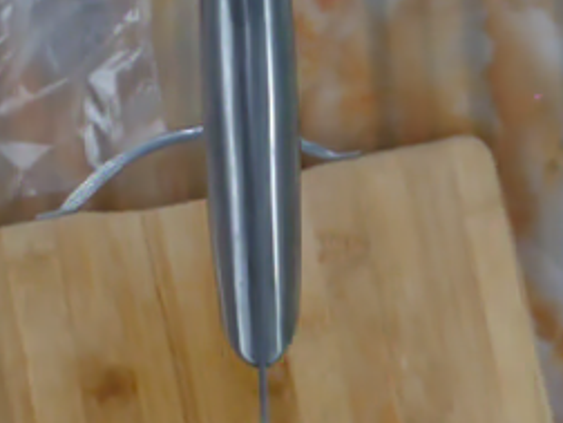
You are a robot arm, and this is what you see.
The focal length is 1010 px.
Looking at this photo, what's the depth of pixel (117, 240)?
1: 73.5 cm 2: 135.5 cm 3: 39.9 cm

3

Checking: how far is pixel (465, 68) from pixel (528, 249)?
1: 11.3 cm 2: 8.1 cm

2

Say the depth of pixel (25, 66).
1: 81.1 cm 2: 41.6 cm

2

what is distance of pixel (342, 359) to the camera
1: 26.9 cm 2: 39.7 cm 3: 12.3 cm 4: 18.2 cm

2

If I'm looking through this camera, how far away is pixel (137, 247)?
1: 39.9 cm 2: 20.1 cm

1

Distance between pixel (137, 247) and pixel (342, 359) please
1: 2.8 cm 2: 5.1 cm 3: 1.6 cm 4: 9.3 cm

4

